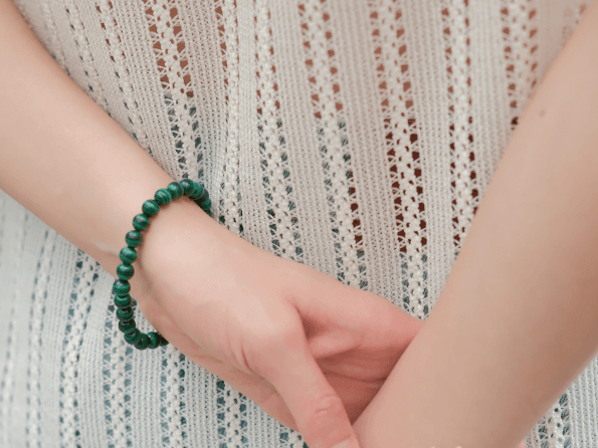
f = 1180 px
**how far the malachite bracelet at [133, 254] from the spot at [478, 255]**
It's about 138 millimeters.

**From the camera's point of view, is the spot at [24, 425] or the spot at [373, 60] farther away?**
It's the spot at [24, 425].

**Please tell me the depth of the malachite bracelet as seen from the camera.**
About 469 millimeters.

**Let me know the depth of the spot at [478, 255].**
It's 419 millimeters away.

**How far is the spot at [24, 425] located from the spot at [253, 108]?**
Roughly 185 millimeters in a straight line.

**I want to know how far the spot at [253, 108] is from the camera.**
The spot at [253, 108] sits about 475 millimeters away.

